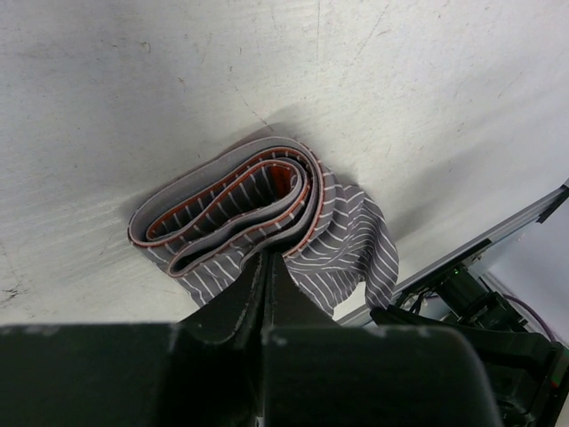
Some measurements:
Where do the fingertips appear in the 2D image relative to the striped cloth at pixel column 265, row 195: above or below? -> below
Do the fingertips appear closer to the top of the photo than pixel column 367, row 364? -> yes
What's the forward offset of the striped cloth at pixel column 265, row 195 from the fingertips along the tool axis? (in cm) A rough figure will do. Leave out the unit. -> 3
